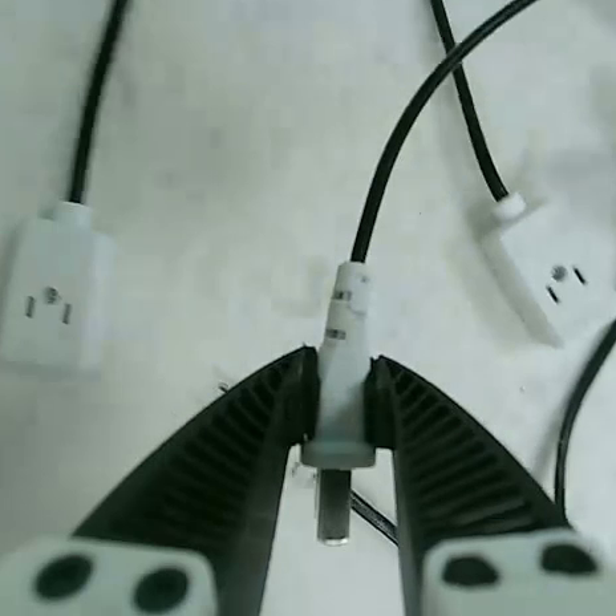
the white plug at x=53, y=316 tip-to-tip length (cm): 6
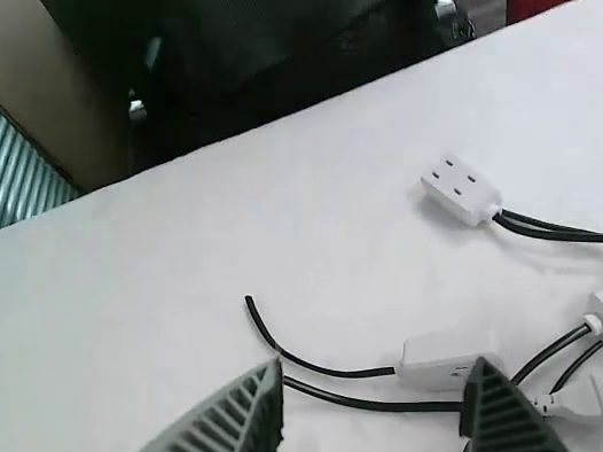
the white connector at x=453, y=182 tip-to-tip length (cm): 5
